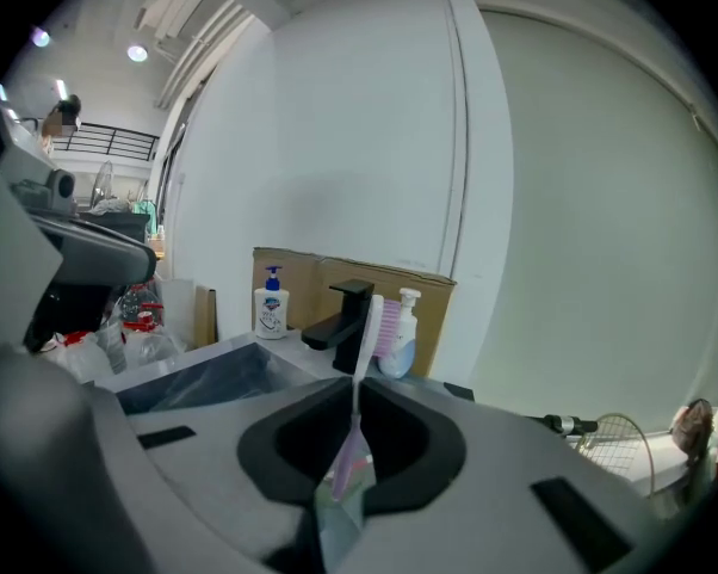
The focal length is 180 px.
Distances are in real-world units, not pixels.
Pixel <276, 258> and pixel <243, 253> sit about 219 mm from each other.
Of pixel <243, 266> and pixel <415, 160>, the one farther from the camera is pixel <243, 266>.
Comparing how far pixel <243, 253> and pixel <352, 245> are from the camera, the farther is pixel <243, 253>.
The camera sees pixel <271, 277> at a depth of 374 mm.
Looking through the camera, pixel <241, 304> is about 654 mm away.
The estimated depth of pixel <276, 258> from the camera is 520 mm.
